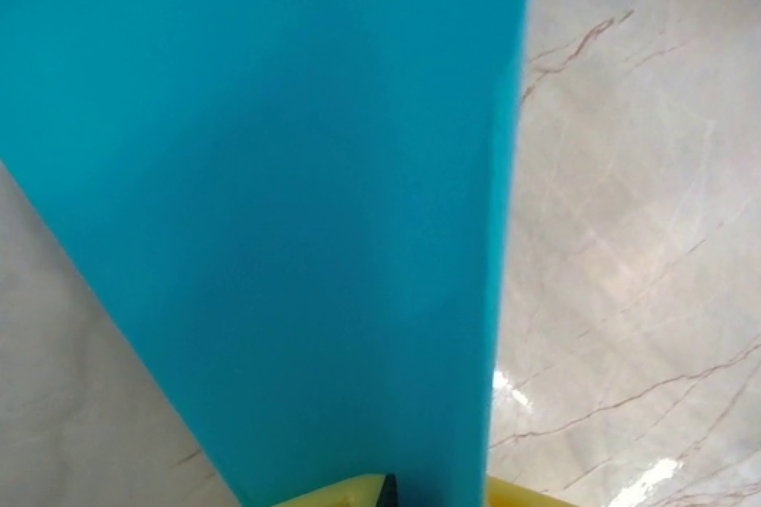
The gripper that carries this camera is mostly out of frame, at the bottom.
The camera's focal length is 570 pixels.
pre-approach fingertip alignment for the paper plane at (279,200): Left 2cm, up 5cm.
tool tip to the paper plane at (279,200) along axis: 1cm.
